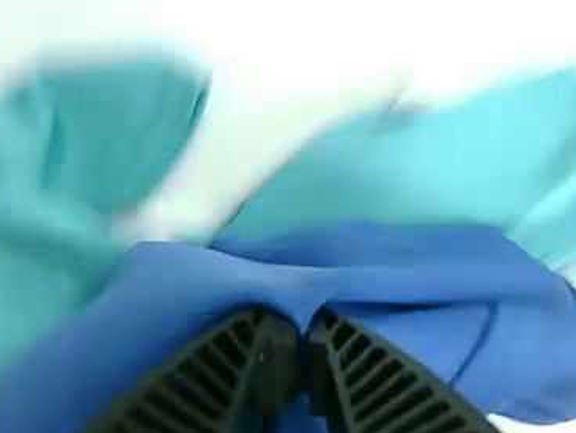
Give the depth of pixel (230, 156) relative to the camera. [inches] Approx. 10.8 in.
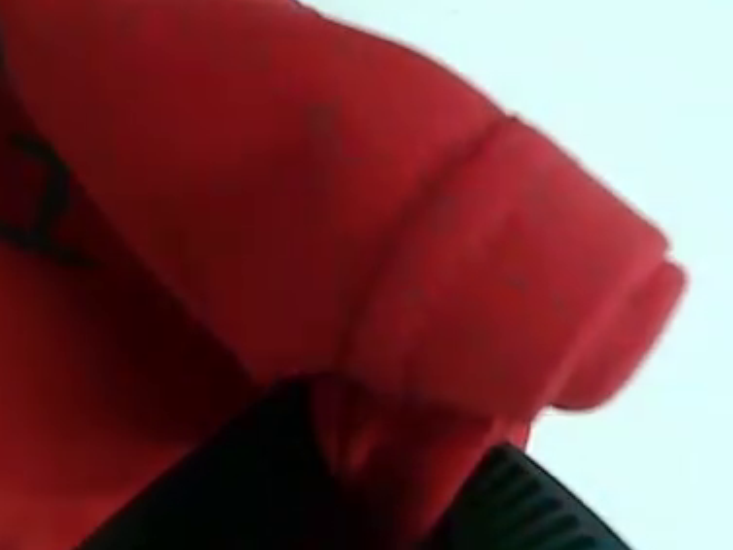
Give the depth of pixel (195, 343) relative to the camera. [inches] Approx. 5.5 in.
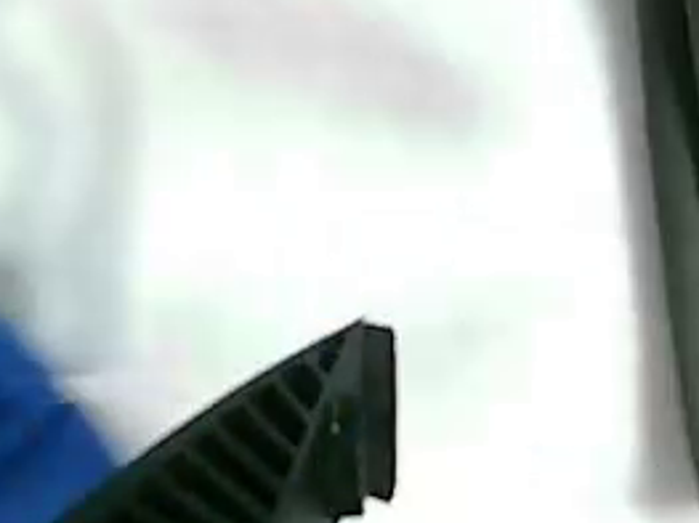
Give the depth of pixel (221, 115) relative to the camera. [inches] Approx. 5.0 in.
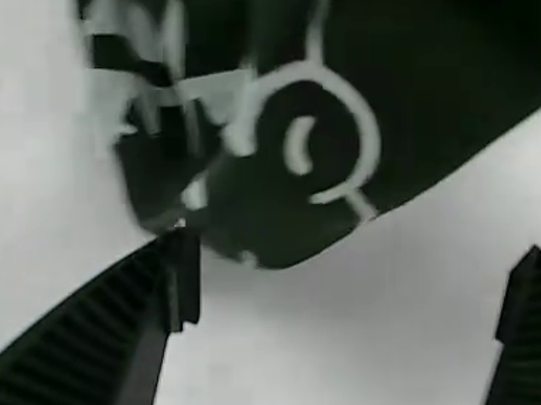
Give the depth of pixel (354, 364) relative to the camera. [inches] Approx. 8.0 in.
